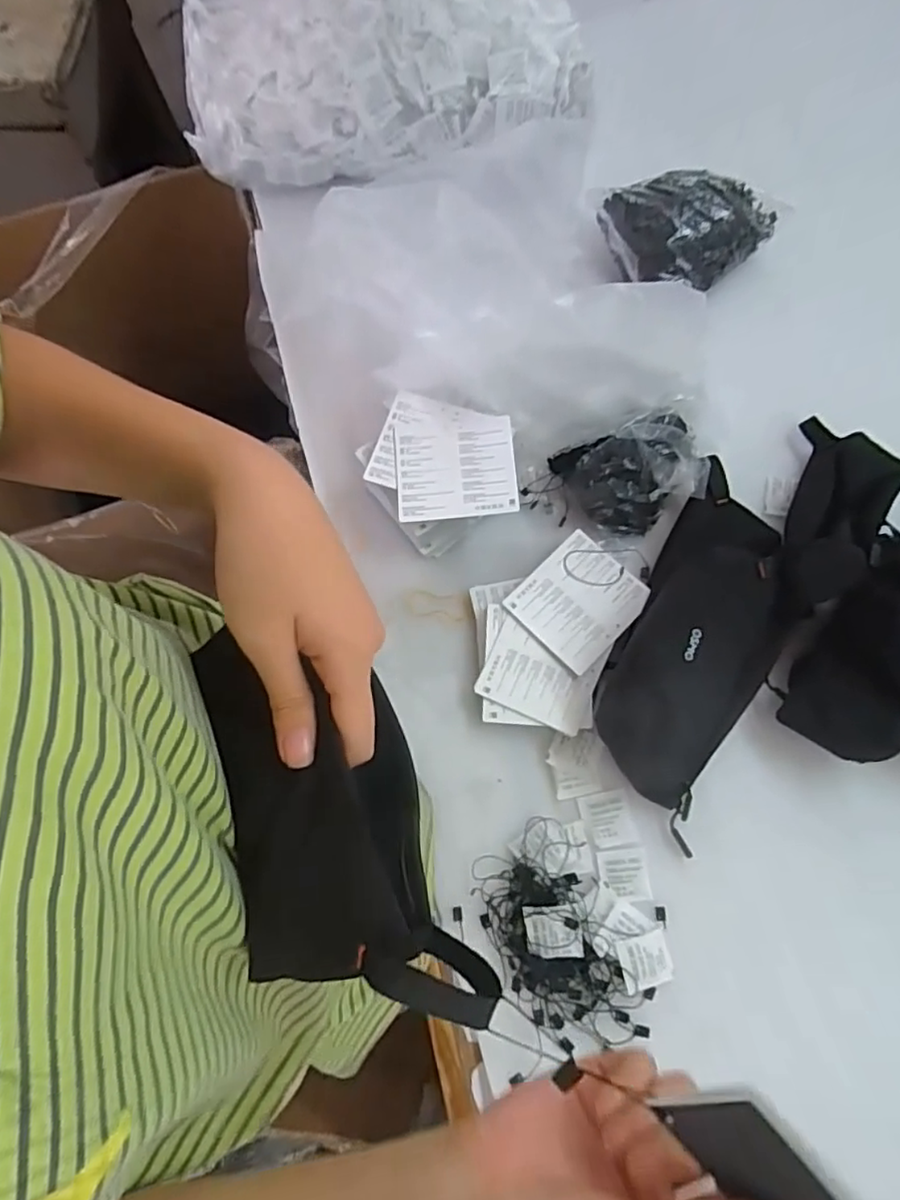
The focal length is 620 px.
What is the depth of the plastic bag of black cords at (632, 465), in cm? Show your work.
Opposite edges: (570, 503), (695, 448)
Real size ≈ 12.0 cm
Size in the image = √((695 − 570)² + (503 − 448)²) = 137 px
Depth = focal length × real size ÷ size in the image = 620 × 12.0 ÷ 137 = 54.3 cm
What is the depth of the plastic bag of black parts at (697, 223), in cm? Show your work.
Opposite edges: (596, 218), (778, 218)
Real size ≈ 18.0 cm
Size in the image = 778 − 596 = 182 px
Depth = focal length × real size ÷ size in the image = 620 × 18.0 ÷ 182 = 61.3 cm
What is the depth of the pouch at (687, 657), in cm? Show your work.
Opposite edges: (715, 459), (687, 856)
Real size ≈ 32.4 cm
Size in the image = √((715 − 687)² + (856 − 459)²) = 398 px
Depth = focal length × real size ÷ size in the image = 620 × 32.4 ÷ 398 = 50.5 cm
